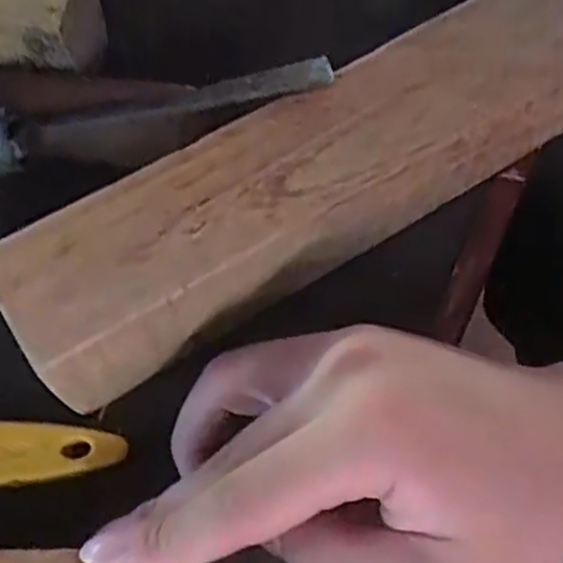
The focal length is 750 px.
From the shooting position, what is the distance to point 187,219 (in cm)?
23.0

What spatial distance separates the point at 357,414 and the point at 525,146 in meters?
0.143

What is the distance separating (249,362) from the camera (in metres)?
0.223

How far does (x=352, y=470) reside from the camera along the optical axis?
0.183 m

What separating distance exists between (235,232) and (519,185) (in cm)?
12.2

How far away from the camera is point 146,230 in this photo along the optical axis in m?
0.228

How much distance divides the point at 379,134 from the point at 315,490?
0.115 meters

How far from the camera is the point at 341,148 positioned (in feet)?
0.779

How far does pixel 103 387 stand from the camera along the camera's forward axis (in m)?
0.237

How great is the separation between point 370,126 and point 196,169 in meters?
0.057

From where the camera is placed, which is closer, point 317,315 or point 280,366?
point 280,366

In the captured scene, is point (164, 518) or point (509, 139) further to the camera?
point (509, 139)

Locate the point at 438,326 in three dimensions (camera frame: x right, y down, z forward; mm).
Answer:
(58, 16, 272)

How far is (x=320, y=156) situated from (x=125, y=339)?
8.2 centimetres

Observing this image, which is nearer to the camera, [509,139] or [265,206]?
[265,206]

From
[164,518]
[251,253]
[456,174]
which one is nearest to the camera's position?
[164,518]

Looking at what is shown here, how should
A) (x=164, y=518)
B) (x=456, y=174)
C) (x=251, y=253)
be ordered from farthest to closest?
(x=456, y=174) → (x=251, y=253) → (x=164, y=518)

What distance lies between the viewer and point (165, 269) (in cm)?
22.2

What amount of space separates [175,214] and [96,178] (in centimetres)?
6.3

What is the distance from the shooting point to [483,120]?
24.7cm

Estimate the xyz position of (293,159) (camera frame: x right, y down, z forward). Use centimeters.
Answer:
(0.4, -3.8, 23.5)

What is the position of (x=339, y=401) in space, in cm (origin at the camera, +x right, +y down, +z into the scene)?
(1.5, 3.1, 19.1)

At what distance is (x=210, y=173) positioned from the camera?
0.235 meters
